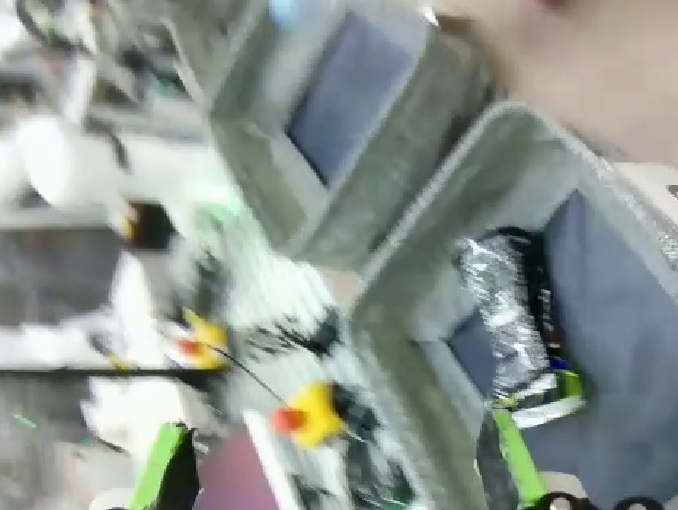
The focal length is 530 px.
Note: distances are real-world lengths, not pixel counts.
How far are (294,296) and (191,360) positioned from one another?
0.294 m

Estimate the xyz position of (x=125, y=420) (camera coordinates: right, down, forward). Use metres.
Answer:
(-0.513, 0.393, 1.155)

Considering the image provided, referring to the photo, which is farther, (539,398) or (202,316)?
(202,316)

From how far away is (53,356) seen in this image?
1388mm

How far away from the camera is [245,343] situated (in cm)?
95.9

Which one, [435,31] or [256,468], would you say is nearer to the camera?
[435,31]

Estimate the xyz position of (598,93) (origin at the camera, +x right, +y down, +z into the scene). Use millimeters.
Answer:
(182, -115, 330)

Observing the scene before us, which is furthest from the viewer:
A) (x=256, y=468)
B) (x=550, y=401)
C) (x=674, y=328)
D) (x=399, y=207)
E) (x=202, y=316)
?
(x=202, y=316)

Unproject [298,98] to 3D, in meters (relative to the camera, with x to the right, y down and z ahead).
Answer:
(-0.046, -0.186, 0.606)

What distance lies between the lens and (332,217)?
393mm

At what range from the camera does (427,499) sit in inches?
12.59

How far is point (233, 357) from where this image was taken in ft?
3.268

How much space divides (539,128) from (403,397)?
208 mm

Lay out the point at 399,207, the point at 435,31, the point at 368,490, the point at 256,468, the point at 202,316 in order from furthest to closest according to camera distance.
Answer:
the point at 202,316 → the point at 256,468 → the point at 368,490 → the point at 399,207 → the point at 435,31

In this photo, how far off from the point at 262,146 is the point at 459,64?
0.989 feet

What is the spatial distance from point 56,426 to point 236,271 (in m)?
0.994

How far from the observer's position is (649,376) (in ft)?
0.925

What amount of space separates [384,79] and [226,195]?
0.507 m

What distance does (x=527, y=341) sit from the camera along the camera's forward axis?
321 millimetres

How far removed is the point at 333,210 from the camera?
15.31 inches

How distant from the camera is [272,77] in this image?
60.0cm

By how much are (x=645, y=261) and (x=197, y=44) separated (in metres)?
0.772

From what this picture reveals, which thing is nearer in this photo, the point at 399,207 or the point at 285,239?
the point at 399,207
